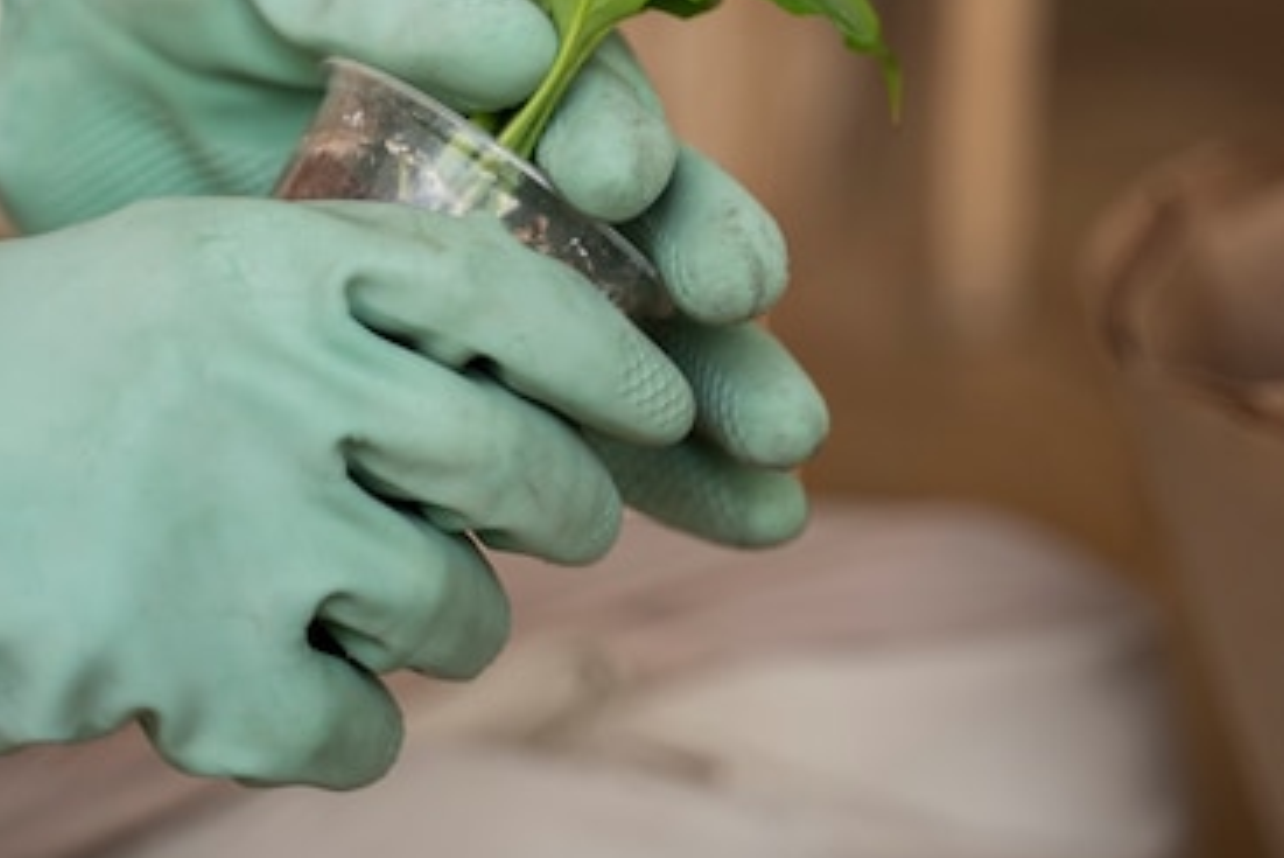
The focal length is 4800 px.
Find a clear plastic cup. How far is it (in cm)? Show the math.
Position in the image: (453, 180)
Opposite edges: (320, 113), (659, 278)
Span in the image = sqrt((659 - 320)**2 + (278 - 113)**2) = 377 px
True span ~ 7.1 cm
Distance = focal length * true span / span in the image = 4800 * 7.1 / 377 = 90.4 cm
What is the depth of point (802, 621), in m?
1.182
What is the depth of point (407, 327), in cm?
88.6
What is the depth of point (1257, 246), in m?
1.186
